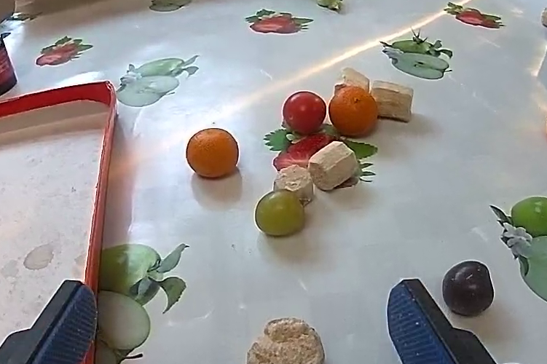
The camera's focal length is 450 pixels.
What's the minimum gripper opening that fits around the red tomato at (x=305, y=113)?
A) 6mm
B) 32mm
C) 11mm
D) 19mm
B)
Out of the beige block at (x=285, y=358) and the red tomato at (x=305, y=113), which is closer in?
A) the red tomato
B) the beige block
B)
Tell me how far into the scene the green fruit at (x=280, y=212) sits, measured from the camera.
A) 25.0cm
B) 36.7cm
A)
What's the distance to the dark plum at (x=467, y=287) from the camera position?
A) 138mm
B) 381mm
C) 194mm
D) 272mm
C)
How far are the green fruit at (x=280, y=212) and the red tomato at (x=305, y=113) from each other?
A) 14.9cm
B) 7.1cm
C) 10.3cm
C)
